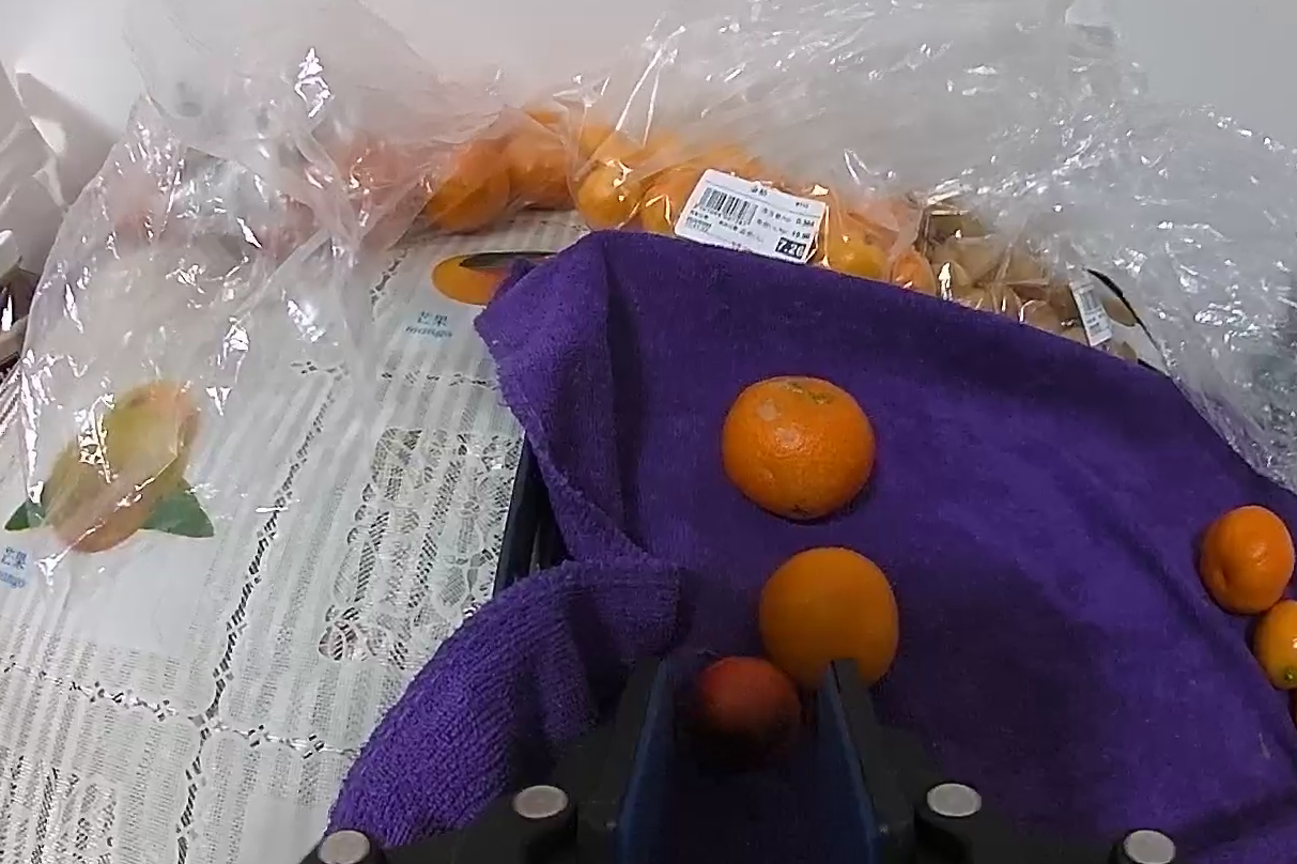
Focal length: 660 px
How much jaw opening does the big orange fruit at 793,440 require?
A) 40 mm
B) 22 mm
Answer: A) 40 mm
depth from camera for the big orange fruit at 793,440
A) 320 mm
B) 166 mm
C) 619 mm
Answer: B) 166 mm
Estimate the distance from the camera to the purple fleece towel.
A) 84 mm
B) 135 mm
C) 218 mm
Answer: C) 218 mm
